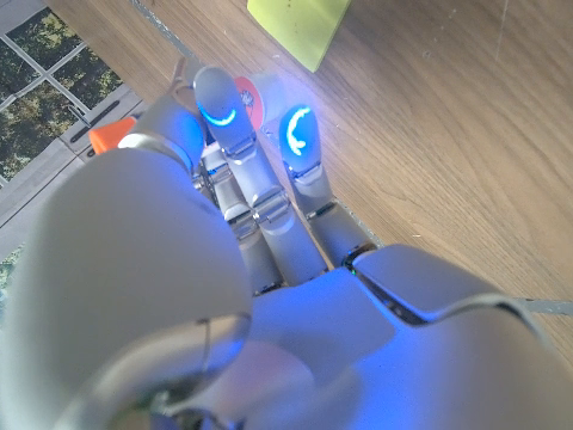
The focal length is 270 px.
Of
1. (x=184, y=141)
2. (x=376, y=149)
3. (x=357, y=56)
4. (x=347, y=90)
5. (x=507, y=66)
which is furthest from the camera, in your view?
(x=376, y=149)

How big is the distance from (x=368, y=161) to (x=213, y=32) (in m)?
0.207

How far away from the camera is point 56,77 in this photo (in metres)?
0.534

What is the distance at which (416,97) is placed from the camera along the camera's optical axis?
0.201 meters

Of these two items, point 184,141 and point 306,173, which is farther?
point 306,173

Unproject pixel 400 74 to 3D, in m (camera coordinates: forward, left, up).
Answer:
(0.196, -0.078, 0.090)

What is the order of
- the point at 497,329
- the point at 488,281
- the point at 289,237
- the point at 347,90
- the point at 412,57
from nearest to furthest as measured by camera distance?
the point at 497,329, the point at 289,237, the point at 412,57, the point at 347,90, the point at 488,281

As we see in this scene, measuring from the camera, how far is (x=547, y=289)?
0.807ft

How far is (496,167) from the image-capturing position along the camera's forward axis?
201 mm

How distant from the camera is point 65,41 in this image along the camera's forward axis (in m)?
0.555

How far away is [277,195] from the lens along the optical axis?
116mm

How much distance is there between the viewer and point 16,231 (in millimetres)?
452

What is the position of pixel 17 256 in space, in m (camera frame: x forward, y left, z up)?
(0.444, 0.492, -0.069)

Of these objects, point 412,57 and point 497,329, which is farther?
point 412,57

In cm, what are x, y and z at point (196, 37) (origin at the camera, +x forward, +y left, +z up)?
(30.7, 10.6, 19.0)

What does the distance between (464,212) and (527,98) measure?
0.099 meters

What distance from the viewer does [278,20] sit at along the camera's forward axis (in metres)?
0.219

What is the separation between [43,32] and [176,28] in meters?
0.479

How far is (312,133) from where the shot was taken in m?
0.113

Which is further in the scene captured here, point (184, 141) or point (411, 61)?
point (411, 61)

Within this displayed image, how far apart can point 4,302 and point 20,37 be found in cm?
50.6

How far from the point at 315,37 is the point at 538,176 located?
0.573 ft

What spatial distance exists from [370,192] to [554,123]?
15.3 cm
